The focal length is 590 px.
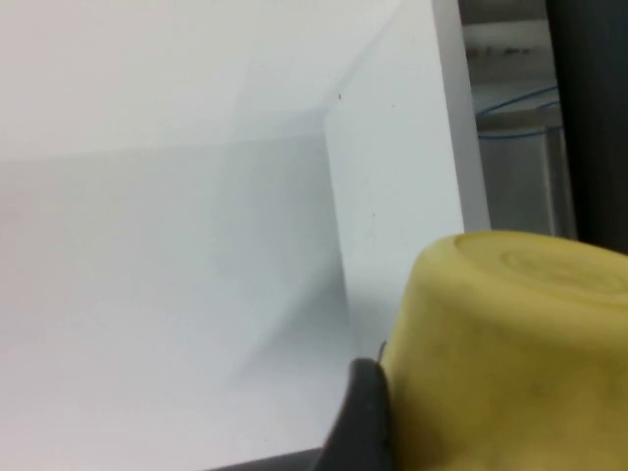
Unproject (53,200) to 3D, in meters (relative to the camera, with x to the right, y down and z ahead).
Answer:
(-0.407, -0.067, 0.963)

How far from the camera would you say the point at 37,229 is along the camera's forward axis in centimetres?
95.8

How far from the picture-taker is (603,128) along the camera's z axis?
58.0 centimetres

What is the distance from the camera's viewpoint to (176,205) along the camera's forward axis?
3.347ft

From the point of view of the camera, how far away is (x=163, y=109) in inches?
34.23

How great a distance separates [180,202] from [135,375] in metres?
0.303

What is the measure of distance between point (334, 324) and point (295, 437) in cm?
21.7

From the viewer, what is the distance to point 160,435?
3.356 ft

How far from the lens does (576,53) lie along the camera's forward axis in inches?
23.76

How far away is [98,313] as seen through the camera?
0.989 m

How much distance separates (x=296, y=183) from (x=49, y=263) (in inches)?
17.23

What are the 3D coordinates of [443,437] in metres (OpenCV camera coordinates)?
(0.020, 0.028, 0.086)

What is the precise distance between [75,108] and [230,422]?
0.588m

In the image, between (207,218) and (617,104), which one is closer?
(617,104)

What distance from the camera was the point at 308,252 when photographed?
1100 millimetres

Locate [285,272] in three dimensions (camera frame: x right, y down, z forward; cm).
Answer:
(-3.9, 5.6, 108.9)

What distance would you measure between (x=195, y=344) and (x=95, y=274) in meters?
0.208

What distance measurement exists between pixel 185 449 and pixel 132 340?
0.215 metres

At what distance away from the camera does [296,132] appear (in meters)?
1.073

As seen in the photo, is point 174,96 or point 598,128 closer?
point 598,128

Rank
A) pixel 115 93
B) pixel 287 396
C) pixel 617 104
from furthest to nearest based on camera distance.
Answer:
1. pixel 287 396
2. pixel 115 93
3. pixel 617 104

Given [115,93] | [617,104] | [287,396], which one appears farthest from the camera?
[287,396]

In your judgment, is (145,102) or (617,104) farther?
(145,102)
